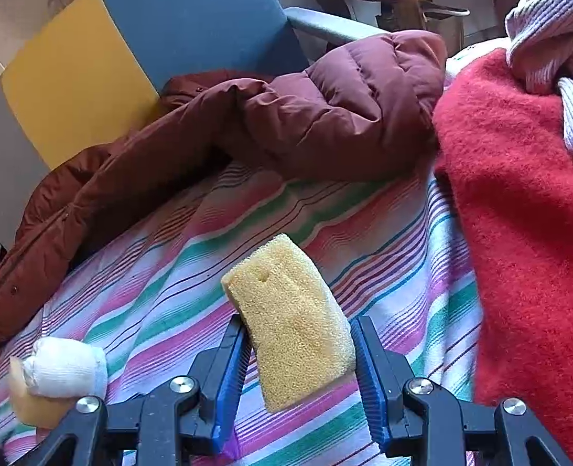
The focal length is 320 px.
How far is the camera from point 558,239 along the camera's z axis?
0.367 feet

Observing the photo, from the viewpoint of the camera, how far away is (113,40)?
0.597 m

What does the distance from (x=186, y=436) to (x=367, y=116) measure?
0.211 meters

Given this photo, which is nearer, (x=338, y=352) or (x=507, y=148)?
(x=338, y=352)

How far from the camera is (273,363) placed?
0.095 meters

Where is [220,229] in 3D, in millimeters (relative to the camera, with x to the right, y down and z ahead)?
(-58, -4, 282)

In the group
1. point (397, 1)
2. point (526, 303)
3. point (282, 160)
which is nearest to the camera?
point (526, 303)

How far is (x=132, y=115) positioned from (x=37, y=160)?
1.042 ft

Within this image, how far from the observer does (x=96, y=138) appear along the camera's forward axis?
2.335 ft

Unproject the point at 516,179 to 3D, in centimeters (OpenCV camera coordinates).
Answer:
(11.6, -2.8, 13.1)

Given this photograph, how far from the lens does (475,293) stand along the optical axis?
0.557 feet

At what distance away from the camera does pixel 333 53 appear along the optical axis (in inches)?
11.41

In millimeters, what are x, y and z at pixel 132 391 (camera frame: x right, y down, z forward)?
(-122, 124, 211)

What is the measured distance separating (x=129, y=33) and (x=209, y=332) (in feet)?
2.437

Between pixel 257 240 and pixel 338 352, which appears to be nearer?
pixel 338 352

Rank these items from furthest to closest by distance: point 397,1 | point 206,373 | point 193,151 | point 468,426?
point 397,1 > point 193,151 > point 206,373 > point 468,426

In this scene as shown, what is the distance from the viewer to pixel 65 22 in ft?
1.766

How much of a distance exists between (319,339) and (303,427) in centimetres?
10.7

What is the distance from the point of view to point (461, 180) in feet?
0.519

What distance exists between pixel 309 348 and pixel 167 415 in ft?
0.157

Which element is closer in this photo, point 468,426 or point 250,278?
point 468,426

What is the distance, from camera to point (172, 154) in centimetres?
28.0

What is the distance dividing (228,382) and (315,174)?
7.55 inches
